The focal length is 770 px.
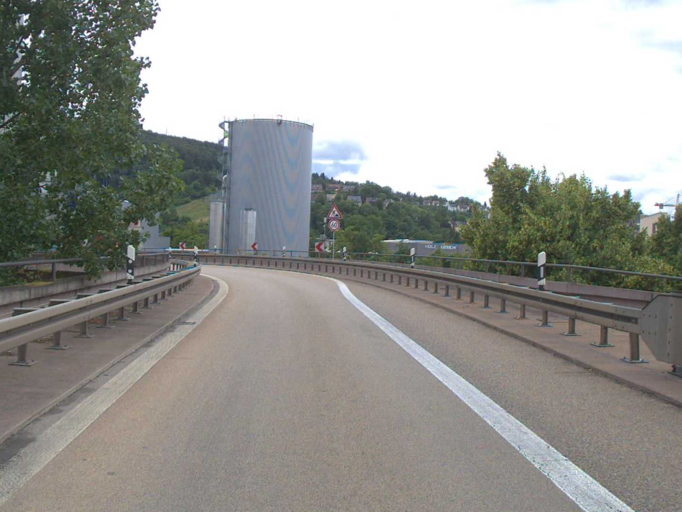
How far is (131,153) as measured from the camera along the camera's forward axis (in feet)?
44.2

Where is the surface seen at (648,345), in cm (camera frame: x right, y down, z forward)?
(460, 128, 1173)

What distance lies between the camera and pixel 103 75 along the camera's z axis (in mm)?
13012

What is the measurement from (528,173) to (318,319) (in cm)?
1751

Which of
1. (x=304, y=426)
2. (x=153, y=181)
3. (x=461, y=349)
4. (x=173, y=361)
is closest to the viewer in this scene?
(x=304, y=426)

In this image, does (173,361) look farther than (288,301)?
No

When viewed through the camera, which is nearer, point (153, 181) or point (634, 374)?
point (634, 374)

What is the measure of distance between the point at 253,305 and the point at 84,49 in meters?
8.10

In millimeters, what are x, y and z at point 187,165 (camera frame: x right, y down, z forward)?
(-2917, -1647, 14630)

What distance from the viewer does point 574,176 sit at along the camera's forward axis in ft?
105

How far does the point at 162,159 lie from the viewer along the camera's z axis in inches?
566

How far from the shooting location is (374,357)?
10.8 metres

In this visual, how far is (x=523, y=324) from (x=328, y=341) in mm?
4159

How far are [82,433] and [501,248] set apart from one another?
974 inches

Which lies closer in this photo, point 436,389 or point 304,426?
point 304,426

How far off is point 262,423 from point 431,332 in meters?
7.66

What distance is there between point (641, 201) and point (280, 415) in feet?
89.0

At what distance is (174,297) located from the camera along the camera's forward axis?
20513mm

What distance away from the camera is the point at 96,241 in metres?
14.0

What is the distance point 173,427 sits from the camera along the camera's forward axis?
21.1 ft

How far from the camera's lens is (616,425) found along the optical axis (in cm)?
686

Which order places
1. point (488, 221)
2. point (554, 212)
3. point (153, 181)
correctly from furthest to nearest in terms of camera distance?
point (488, 221)
point (554, 212)
point (153, 181)

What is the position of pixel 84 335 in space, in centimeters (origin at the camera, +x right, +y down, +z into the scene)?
(-378, 112, 1131)
